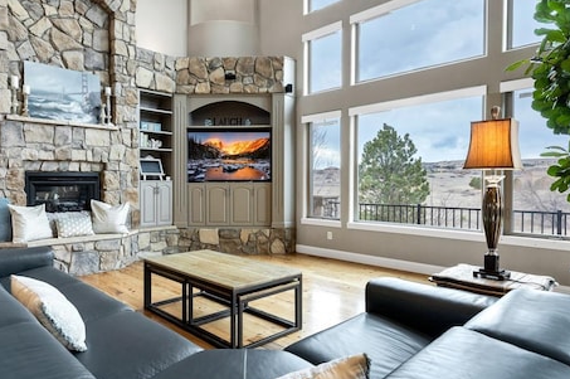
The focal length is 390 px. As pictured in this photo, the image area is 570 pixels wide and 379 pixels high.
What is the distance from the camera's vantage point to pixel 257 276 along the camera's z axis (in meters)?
2.81

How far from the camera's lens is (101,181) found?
5194 millimetres

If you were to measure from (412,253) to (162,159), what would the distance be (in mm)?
3999

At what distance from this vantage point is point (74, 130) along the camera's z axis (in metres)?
4.86

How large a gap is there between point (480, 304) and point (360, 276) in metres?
2.98

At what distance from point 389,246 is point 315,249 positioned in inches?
47.4

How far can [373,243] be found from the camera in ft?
17.8

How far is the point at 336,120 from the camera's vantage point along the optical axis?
19.6ft

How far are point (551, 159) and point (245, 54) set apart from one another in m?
4.63

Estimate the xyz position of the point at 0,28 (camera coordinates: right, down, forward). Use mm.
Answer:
(-3323, -1885, 4244)

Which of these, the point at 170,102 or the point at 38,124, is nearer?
the point at 38,124

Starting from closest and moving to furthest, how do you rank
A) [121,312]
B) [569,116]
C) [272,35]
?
[121,312], [569,116], [272,35]

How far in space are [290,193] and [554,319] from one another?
509cm

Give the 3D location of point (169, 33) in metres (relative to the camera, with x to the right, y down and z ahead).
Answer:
(-1.97, -2.64, 6.47)

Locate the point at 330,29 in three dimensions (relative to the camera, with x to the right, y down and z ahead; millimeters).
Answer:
(643, -2353, 5938)

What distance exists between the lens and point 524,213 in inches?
174

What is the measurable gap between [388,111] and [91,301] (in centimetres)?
445

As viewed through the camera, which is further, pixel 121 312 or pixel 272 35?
pixel 272 35

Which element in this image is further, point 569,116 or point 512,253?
point 512,253

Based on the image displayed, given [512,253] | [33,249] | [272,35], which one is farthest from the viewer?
[272,35]

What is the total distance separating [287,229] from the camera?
625cm

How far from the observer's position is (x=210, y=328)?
9.83 ft

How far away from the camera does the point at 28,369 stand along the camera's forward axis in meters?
0.76
